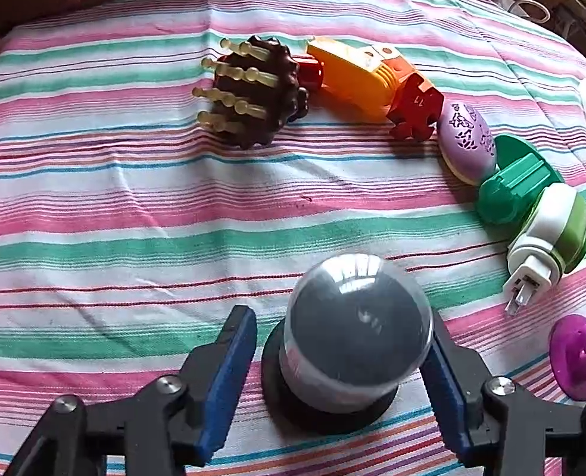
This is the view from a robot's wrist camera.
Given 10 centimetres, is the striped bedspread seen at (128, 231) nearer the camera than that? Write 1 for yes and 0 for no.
0
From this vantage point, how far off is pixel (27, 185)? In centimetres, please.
16.8 centimetres
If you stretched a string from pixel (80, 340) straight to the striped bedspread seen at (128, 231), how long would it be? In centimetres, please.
5.9 centimetres
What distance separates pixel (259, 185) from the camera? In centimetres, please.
19.7 centimetres
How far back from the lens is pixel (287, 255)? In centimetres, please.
17.8 centimetres
